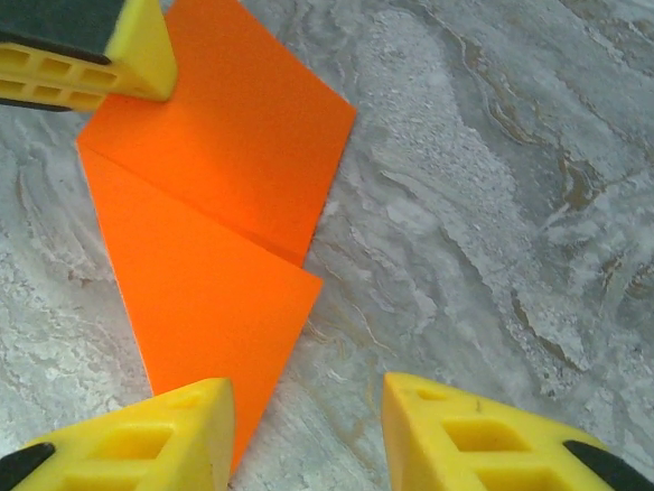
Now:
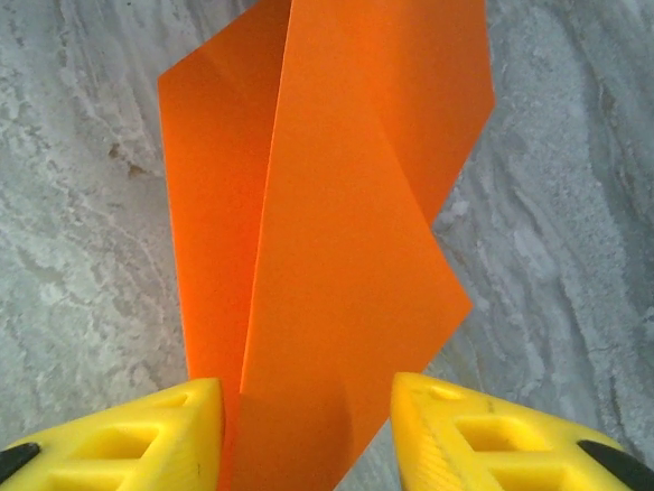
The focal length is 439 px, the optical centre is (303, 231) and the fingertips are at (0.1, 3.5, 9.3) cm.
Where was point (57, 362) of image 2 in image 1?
[63, 411]
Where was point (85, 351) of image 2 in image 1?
[77, 399]
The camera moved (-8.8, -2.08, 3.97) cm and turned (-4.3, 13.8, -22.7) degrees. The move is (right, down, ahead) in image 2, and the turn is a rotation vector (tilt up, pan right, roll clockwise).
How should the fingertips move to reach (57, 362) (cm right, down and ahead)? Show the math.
In image 1: (63, 411)
Lens distortion: small
Corrected for the turn = (63, 411) rotated by (4.3, -13.8, 22.7) degrees = (-148, 259)
Parallax in x = -148 − 57 = -205 px
Pixels from centre = -148 − 303 = -451 px
Depth = (focal length × move right − pixels from centre × move ahead) ÷ parallax = (439 × (-8.8) − (-451) × 3.97) ÷ (-205) = (-3863.2 − (-1790.47)) ÷ (-205) = -2072.73 ÷ (-205) = 10.1 cm
Right of the camera = (x − centre x) × depth ÷ focal length = (57 − 303) × 10.1 ÷ 439 = -5.7 cm
Down from the camera = (y − centre y) × depth ÷ focal length = (362 − 231) × 10.1 ÷ 439 = 3.0 cm
Offset = (right, down, depth) − fingertips = (-5.7, 3.0, 10.1) − (0.1, 3.5, 9.3) = (-5.8, -0.5, 0.8) cm
Would the fingertips close on that exact spot? no
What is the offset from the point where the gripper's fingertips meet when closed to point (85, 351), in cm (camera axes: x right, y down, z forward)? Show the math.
In image 1: (77, 399)
Lens distortion: small
Corrected for the turn = (77, 399) rotated by (4.3, -13.8, 22.7) degrees = (-124, 252)
Parallax in x = -124 − 85 = -209 px
Pixels from centre = -124 − 303 = -427 px
Depth = (focal length × move right − pixels from centre × move ahead) ÷ parallax = (439 × (-8.8) − (-427) × 3.97) ÷ (-209) = (-3863.2 − (-1695.19)) ÷ (-209) = -2168.01 ÷ (-209) = 10.4 cm
Right of the camera = (x − centre x) × depth ÷ focal length = (85 − 303) × 10.4 ÷ 439 = -5.2 cm
Down from the camera = (y − centre y) × depth ÷ focal length = (351 − 231) × 10.4 ÷ 439 = 2.8 cm
Offset = (right, down, depth) − fingertips = (-5.2, 2.8, 10.4) − (0.1, 3.5, 9.3) = (-5.3, -0.7, 1.1) cm
Would the fingertips close on that exact spot? no
